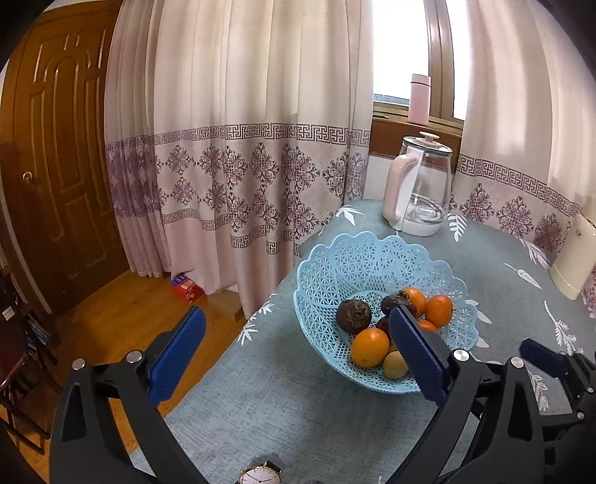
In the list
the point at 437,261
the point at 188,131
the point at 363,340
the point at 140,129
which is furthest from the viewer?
the point at 140,129

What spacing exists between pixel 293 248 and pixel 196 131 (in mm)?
598

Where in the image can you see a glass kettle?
[421, 190]

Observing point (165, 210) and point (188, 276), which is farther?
point (188, 276)

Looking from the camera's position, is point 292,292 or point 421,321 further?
point 292,292

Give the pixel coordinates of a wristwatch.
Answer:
(260, 476)

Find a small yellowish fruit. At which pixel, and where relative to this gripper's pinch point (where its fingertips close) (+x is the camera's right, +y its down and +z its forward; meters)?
(395,365), offset (0.091, 0.075, 0.042)

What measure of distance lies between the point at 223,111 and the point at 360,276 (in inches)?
27.28

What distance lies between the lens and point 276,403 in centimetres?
16.7

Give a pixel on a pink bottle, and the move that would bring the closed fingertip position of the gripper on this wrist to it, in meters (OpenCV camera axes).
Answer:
(419, 99), offset (0.356, -0.450, 0.360)

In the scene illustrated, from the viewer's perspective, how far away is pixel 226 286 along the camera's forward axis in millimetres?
1168

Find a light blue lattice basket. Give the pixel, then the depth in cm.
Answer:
[335, 260], 28.9 cm

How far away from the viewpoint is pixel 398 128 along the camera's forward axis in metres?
0.55

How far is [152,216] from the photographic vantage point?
45.21 inches

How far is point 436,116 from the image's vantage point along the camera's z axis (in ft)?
1.91

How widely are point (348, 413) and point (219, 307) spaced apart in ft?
3.62

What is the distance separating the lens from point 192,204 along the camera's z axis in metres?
1.02

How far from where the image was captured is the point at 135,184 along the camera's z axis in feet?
3.33

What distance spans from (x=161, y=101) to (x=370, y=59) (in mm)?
876

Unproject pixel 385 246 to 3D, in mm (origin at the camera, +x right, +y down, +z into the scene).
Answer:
(125, 4, 305)

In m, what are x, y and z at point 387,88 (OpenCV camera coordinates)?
(0.323, -0.549, 0.628)

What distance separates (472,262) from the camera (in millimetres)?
345
